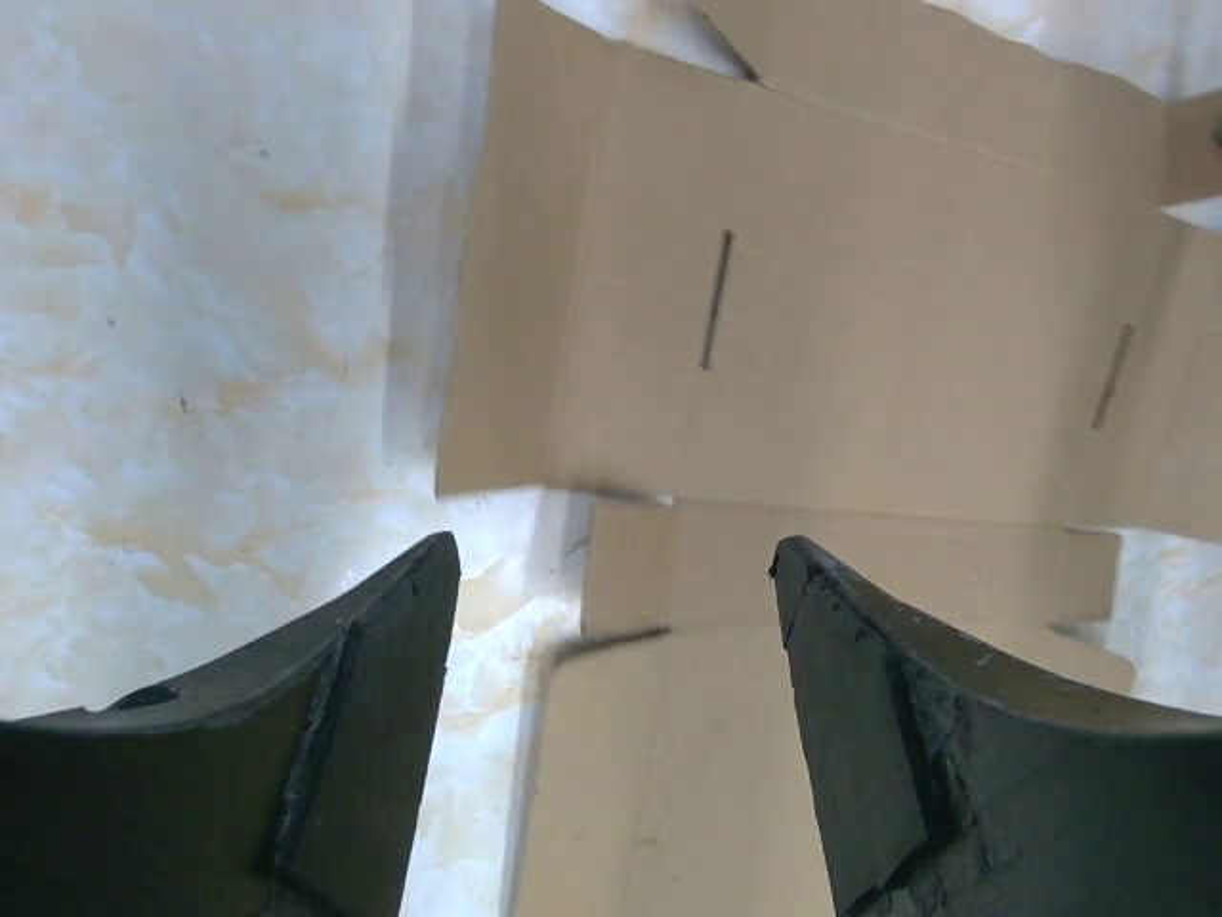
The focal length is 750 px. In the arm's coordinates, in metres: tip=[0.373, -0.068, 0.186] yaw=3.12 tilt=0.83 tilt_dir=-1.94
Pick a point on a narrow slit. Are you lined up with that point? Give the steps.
Narrow slit: pixel (728, 237)
Going straight down, the gripper lands at: (488, 468)
Error right in the image: about 0.106 m
Error up in the image: about 0.096 m
Image right, in the arm's axes = (cos(yaw), sin(yaw)) = (cos(3.12), sin(3.12)) = (-1.000, 0.022)
Image up, in the arm's axes = (-sin(yaw), cos(yaw)) = (-0.022, -1.000)
Move = error right * image right + error up * image up = 0.106 * (-1.000, 0.022) + 0.096 * (-0.022, -1.000) = (-0.108, -0.094) m
Goal = tip + move = (0.373, -0.068) + (-0.108, -0.094) = (0.265, -0.162) m
Distance to move = sqrt((-0.108)^2 + (-0.094)^2) = 0.143 m
Lined up (within 0.02 m)? 0.143 >= 0.02, so no
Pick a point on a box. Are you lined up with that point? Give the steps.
Box: pixel (867, 297)
Going straight down, the gripper lands at: (488, 468)
Error right in the image: about 0.183 m
Error up in the image: about 0.074 m
Image right, in the arm's axes = (cos(yaw), sin(yaw)) = (cos(3.12), sin(3.12)) = (-1.000, 0.022)
Image up, in the arm's axes = (-sin(yaw), cos(yaw)) = (-0.022, -1.000)
Move = error right * image right + error up * image up = 0.183 * (-1.000, 0.022) + 0.074 * (-0.022, -1.000) = (-0.185, -0.070) m
Goal = tip + move = (0.373, -0.068) + (-0.185, -0.070) = (0.188, -0.138) m
Distance to move = sqrt((-0.185)^2 + (-0.070)^2) = 0.198 m
Lined up (within 0.02 m)? 0.198 >= 0.02, so no
